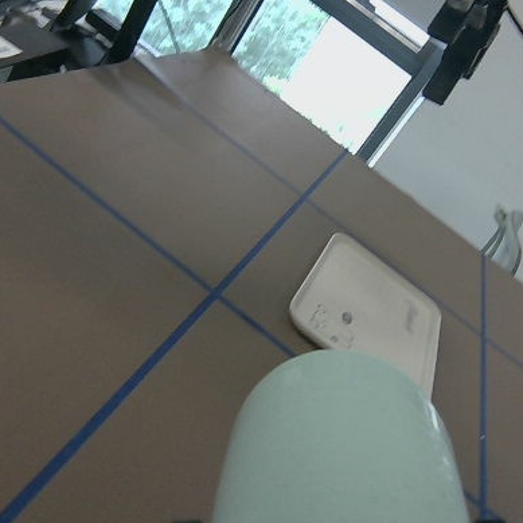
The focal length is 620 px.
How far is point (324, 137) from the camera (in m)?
1.442
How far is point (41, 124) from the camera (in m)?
0.810
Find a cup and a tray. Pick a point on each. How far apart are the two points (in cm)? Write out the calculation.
Cup: pixel (334, 447), depth ≈ 14.9 cm
Tray: pixel (367, 319), depth ≈ 90.3 cm
Gap across the image ≈ 14.4 cm
Depth gap = 90.3 - 14.9 = 75.4 cm
Distance = √(gap across the image² + depth gap²) = √(14.4² + 75.4²) = 76.8 cm
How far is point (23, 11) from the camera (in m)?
1.223
